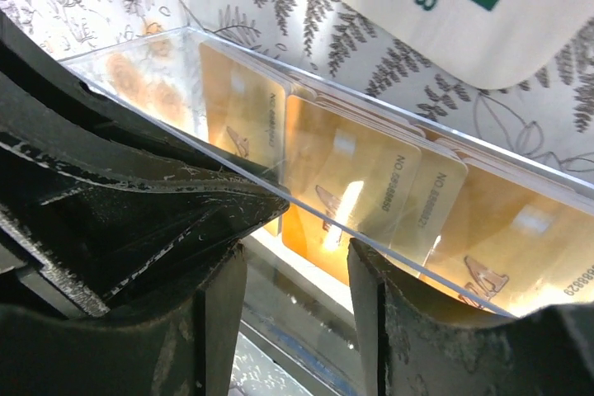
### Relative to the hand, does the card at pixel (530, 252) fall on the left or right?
Right.

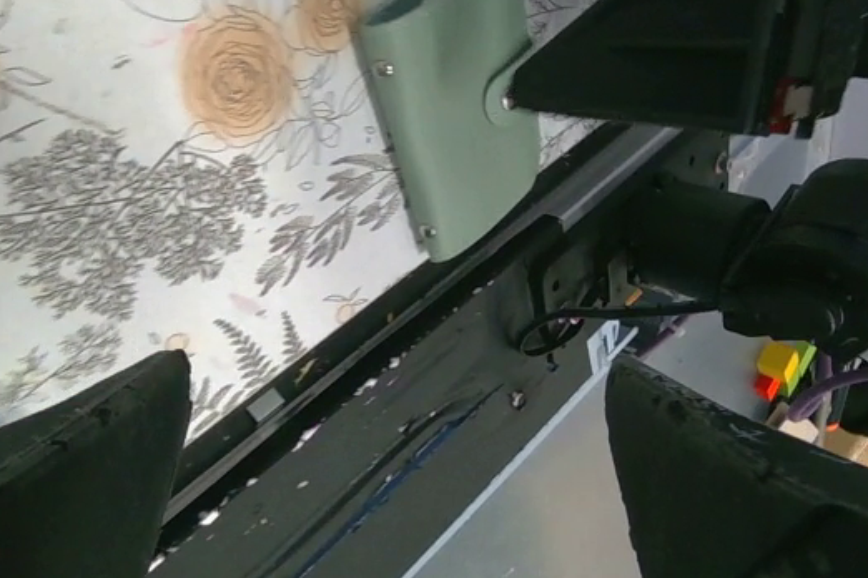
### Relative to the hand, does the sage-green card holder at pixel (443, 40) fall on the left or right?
Right.

